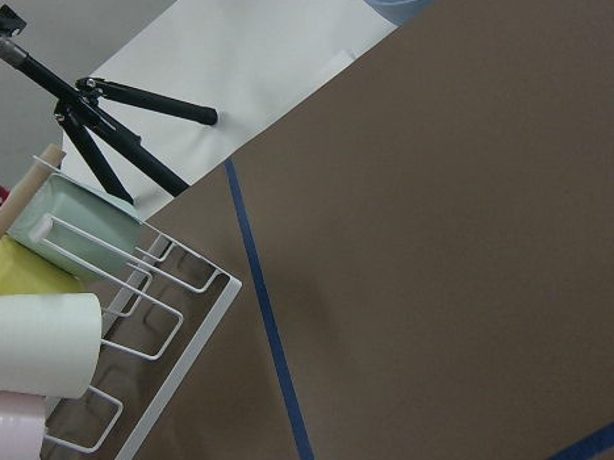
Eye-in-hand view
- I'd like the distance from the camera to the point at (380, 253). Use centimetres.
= 44.7
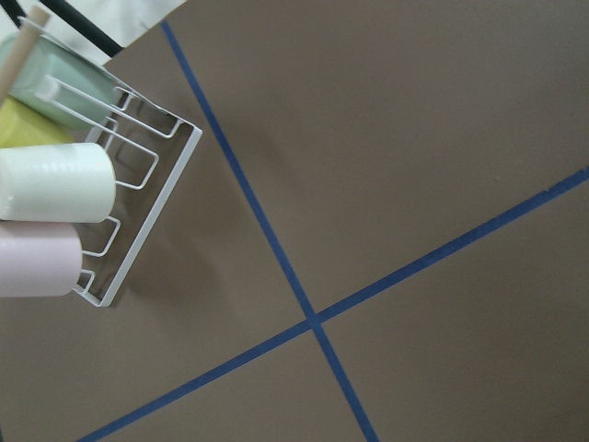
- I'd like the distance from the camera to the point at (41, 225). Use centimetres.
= 37.3
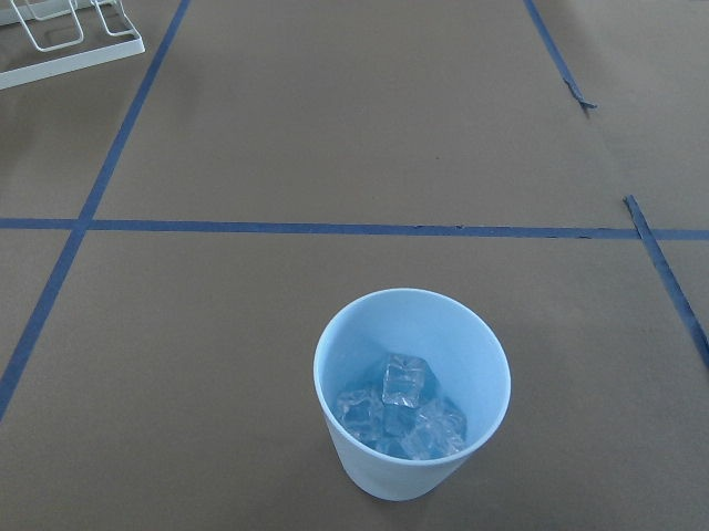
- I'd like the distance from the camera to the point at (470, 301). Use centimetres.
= 32.7
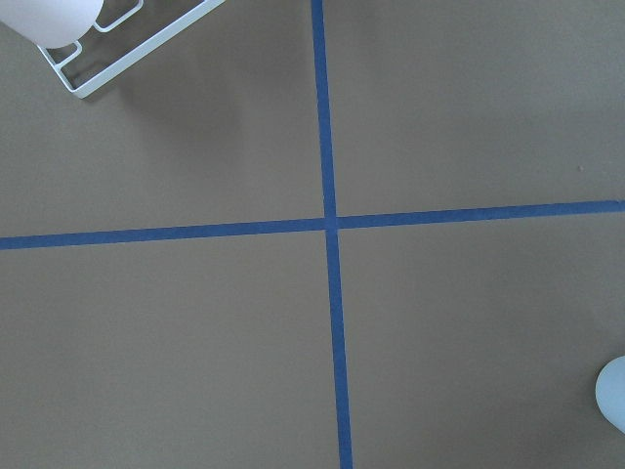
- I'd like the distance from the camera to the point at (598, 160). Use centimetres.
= 36.9
